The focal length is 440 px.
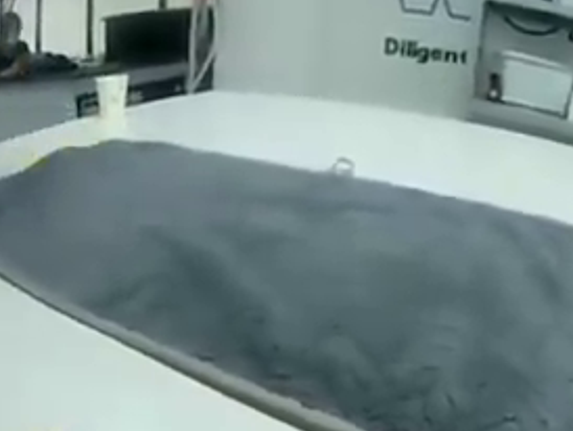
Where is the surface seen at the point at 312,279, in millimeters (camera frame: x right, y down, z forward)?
(17, 41, 280)

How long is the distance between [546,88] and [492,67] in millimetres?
385

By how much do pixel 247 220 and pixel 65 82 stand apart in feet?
7.07

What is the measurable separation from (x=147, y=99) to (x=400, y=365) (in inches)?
109.62

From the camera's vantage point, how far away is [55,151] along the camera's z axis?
570 millimetres

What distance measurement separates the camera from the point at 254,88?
2883 mm

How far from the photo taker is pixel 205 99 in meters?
1.10

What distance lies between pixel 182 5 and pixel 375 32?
1.95 metres

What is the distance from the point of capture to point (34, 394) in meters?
0.18

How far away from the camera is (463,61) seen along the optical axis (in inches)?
95.45

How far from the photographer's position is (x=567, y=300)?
0.859ft

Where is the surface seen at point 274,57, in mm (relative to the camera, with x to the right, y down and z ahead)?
(-83, -1040, 2781)

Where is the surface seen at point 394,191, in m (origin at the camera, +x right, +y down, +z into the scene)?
(0.111, -0.026, 0.449)

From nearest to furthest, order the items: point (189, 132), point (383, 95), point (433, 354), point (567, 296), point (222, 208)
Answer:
point (433, 354) → point (567, 296) → point (222, 208) → point (189, 132) → point (383, 95)

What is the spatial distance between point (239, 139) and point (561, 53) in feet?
7.86

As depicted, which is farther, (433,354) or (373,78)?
(373,78)

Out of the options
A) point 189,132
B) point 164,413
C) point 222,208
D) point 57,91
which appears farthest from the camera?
point 57,91

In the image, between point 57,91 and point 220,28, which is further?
point 220,28

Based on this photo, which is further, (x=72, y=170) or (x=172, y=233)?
(x=72, y=170)

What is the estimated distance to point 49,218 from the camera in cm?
35.9

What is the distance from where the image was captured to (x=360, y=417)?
0.572 feet

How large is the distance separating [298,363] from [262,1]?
9.436 feet

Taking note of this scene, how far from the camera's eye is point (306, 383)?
0.638ft
